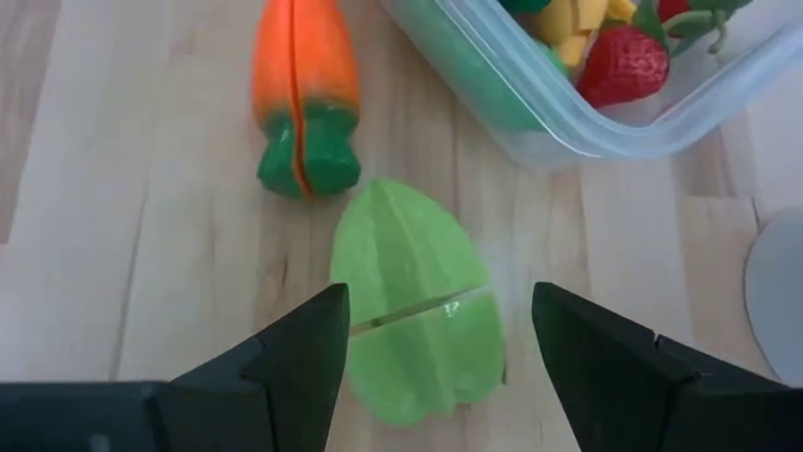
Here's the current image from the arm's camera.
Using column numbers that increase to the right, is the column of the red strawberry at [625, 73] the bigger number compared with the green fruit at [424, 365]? Yes
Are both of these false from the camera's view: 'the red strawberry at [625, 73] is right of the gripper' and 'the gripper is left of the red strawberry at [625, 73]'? No
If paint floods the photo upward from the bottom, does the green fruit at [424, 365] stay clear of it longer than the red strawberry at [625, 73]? No
